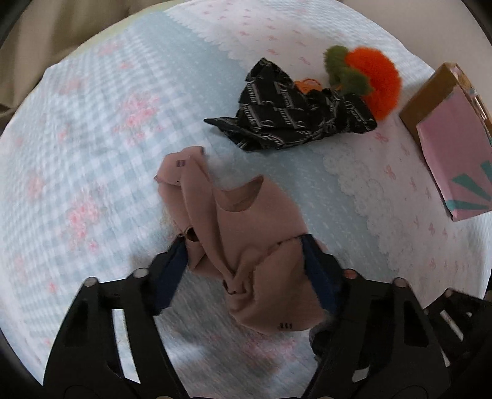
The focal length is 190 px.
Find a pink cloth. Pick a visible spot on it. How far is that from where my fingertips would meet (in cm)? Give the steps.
Where the fingertips would meet: at (244, 240), depth: about 13.1 cm
Pink cloth: at (241, 233), depth: about 9.8 cm
Forward = object depth - fingertip depth = 9.8 - 13.1 = -3.3 cm
Right of the fingertips: about -0.1 cm
Down from the fingertips: about -1.3 cm
Distance = sqrt(forward^2 + right^2 + down^2) = sqrt((-3.3)^2 + (-0.1)^2 + (-1.3)^2) = 3.5 cm
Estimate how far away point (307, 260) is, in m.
0.093
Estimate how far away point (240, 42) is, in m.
0.176
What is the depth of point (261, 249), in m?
0.098
